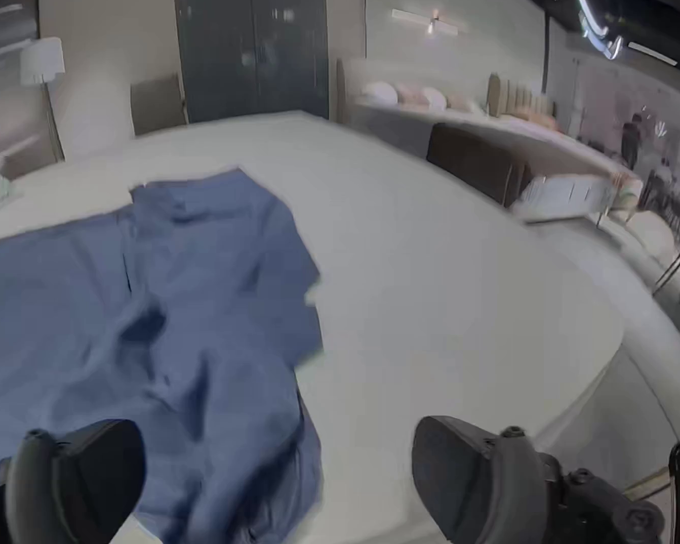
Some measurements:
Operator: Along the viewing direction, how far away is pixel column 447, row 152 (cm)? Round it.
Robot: approx. 160 centimeters
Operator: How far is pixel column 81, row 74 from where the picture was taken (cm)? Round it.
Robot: approx. 145 centimeters
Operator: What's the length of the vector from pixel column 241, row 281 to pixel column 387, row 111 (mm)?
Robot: approx. 2341 millimeters
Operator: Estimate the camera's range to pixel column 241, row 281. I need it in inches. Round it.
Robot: approx. 10 inches
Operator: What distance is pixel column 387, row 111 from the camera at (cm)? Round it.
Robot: approx. 212 centimeters
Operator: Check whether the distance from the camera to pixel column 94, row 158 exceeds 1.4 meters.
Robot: no
